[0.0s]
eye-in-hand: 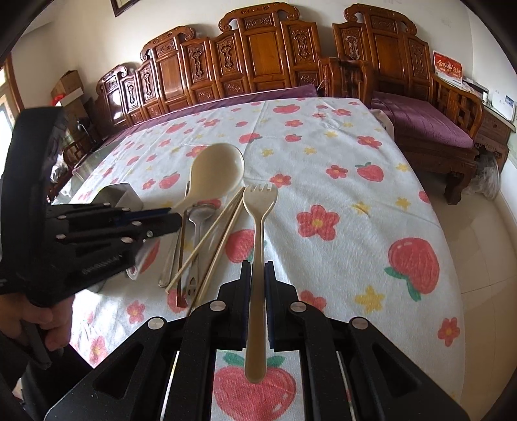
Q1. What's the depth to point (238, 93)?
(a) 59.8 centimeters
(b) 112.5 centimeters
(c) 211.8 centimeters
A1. (b) 112.5 centimeters

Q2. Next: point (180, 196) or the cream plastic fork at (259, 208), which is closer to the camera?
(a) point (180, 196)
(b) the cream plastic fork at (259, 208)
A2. (b) the cream plastic fork at (259, 208)

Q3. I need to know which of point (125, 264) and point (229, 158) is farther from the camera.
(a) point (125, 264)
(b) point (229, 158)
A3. (b) point (229, 158)

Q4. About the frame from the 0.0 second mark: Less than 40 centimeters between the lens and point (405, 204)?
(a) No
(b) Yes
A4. (b) Yes

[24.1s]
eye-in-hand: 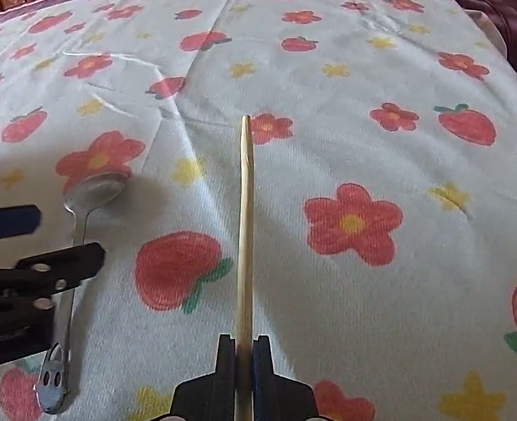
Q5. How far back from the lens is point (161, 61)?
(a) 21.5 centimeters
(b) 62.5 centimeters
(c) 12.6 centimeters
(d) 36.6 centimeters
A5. (d) 36.6 centimeters

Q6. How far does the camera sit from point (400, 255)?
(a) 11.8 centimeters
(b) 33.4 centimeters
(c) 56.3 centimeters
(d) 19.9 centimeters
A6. (d) 19.9 centimeters

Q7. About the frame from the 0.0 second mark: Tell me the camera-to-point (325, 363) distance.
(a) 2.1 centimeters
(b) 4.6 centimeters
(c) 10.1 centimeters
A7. (b) 4.6 centimeters

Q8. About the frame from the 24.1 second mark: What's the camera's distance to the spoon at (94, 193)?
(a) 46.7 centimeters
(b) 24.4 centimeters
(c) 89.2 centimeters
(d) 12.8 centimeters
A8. (b) 24.4 centimeters

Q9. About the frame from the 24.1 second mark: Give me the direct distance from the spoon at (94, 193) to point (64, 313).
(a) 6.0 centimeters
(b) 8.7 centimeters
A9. (b) 8.7 centimeters

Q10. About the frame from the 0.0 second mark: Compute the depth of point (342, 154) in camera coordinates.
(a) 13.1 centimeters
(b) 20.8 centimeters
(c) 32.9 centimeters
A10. (c) 32.9 centimeters

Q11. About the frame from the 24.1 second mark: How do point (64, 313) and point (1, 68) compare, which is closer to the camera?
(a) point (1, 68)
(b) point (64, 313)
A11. (b) point (64, 313)

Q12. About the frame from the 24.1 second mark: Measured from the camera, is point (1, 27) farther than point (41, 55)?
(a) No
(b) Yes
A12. (b) Yes

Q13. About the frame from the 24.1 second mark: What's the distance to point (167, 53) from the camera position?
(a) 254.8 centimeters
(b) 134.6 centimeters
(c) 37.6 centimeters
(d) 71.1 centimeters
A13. (c) 37.6 centimeters

